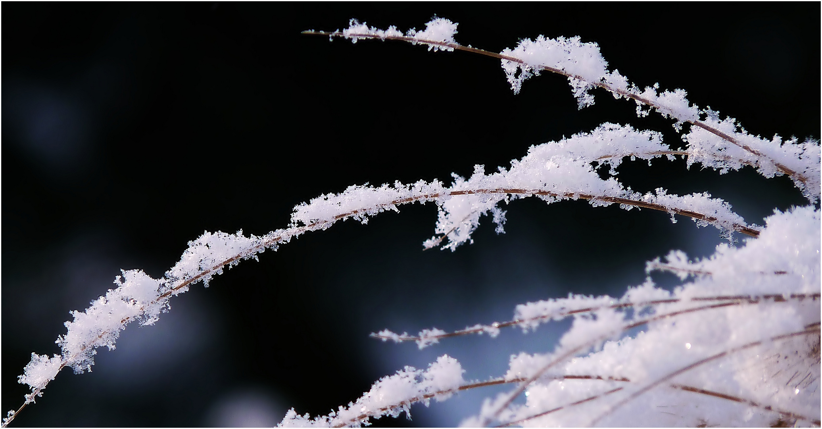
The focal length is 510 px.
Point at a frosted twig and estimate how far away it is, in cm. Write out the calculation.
Position in the image: (576, 311)
Opposite edges: (375, 337), (819, 295)
Size in the image = √((819 − 375)² + (337 − 295)²) = 446 px
Physical size ≈ 10.5 cm
Distance from the camera = focal length × physical size ÷ size in the image = 510 × 10.5 ÷ 446 = 12.0 cm
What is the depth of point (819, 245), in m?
0.124
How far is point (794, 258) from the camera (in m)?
0.122
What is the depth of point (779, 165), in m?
0.150
